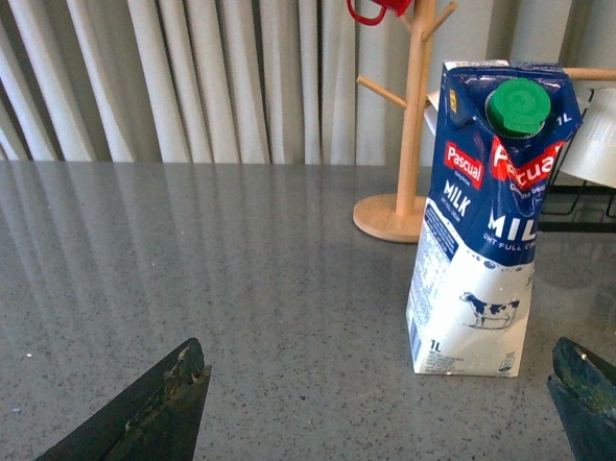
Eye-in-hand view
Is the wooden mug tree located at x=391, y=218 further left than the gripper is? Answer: No
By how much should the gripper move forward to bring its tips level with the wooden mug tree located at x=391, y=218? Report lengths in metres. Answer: About 0.39 metres
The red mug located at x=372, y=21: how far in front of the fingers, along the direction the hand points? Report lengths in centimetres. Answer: About 41 centimetres
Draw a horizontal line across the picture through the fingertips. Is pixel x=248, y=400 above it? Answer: No
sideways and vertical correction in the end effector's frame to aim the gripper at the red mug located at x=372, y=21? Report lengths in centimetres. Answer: 3 centimetres to the right / 7 centimetres up
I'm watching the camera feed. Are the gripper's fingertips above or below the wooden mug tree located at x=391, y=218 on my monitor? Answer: Below
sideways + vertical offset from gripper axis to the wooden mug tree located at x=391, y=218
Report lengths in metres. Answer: 0.06 metres to the right / 0.14 metres down
